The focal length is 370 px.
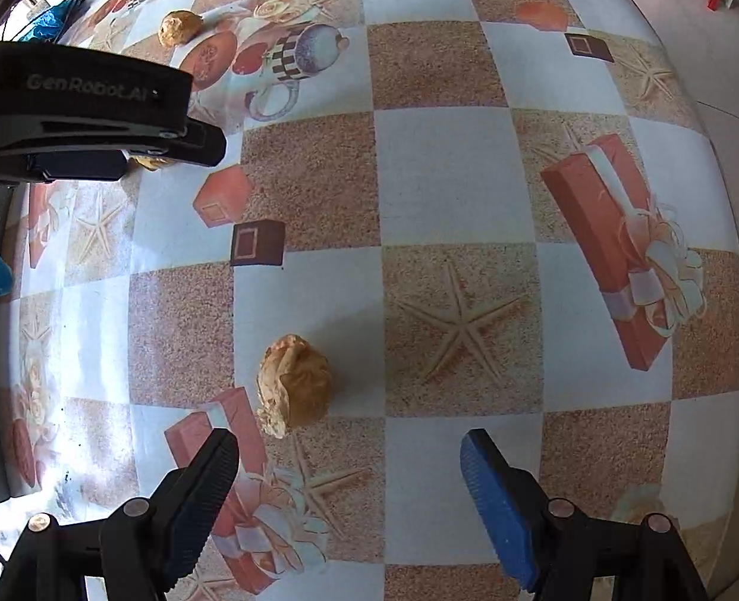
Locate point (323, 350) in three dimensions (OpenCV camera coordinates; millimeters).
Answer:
(-18, 19, 140)

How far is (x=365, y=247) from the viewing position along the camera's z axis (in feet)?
0.467

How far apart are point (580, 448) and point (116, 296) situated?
0.746 feet

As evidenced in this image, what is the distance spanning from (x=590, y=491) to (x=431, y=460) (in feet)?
0.234

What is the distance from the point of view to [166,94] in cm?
7.8

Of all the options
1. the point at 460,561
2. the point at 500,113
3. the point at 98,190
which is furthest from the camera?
the point at 98,190

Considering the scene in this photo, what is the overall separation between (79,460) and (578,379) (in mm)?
261

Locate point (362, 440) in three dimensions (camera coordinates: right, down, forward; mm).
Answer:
(-2, 53, 133)

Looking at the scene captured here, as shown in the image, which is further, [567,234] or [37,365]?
[37,365]

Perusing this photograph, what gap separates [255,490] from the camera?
0.136 m

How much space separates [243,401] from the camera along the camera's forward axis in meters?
0.141

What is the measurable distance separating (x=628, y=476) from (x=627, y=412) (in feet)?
0.096

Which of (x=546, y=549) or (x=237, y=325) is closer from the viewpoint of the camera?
(x=546, y=549)

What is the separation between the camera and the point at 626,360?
12.1 cm

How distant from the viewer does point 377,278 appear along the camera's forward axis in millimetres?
140

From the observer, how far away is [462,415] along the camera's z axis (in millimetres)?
129

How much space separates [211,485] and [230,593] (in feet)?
0.357

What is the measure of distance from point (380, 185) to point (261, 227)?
0.173ft

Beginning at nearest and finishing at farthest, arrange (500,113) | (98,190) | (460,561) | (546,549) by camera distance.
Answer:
1. (546,549)
2. (460,561)
3. (500,113)
4. (98,190)

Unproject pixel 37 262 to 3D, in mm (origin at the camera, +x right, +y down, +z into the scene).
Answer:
(-223, -34, 172)

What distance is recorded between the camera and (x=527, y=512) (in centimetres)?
6.7

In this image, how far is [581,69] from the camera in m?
0.139
